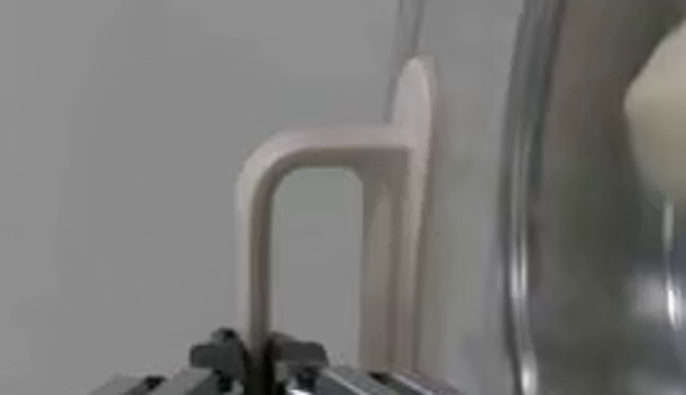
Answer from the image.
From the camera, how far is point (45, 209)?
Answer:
Somewhere near 537 mm.
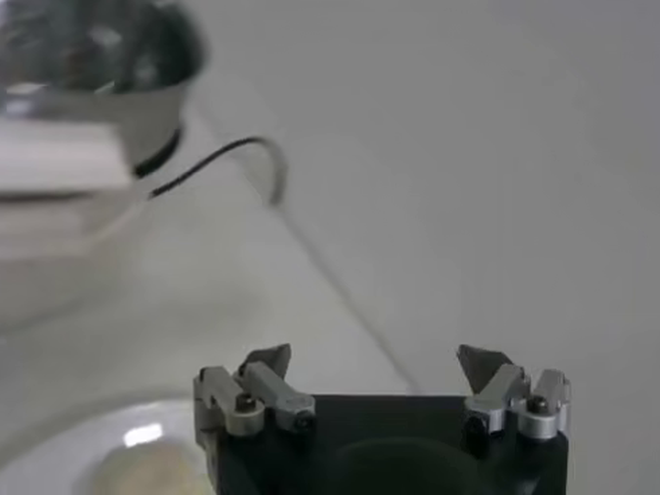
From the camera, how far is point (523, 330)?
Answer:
Somewhere near 421 mm.
